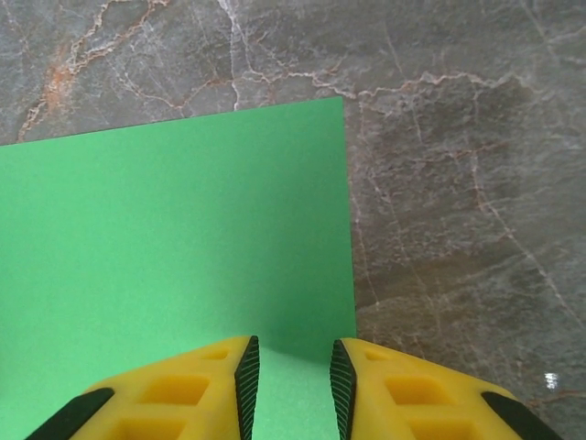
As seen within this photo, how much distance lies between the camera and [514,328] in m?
0.077

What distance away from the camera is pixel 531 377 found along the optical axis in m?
0.077

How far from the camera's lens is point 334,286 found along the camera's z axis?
0.090 metres

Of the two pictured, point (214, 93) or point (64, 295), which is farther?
point (64, 295)

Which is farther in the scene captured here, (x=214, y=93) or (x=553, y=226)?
(x=214, y=93)

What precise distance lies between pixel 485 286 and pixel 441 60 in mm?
48

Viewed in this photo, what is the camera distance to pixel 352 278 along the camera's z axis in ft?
0.289

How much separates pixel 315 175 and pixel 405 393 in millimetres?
51

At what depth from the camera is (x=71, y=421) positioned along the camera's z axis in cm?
5.5

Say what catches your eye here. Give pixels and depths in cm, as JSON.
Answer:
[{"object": "flat paper", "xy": [164, 248], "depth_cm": 10.7}]

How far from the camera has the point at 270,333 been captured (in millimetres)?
99

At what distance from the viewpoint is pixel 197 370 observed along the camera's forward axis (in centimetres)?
7.1

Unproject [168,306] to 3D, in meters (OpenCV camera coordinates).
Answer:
(-0.040, 0.028, 0.111)

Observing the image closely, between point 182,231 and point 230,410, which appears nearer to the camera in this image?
point 230,410

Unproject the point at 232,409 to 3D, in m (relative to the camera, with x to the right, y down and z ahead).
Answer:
(-0.013, 0.038, 0.070)

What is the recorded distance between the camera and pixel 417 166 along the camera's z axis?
7.8cm

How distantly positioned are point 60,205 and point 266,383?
0.090m

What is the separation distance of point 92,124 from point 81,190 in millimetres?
23
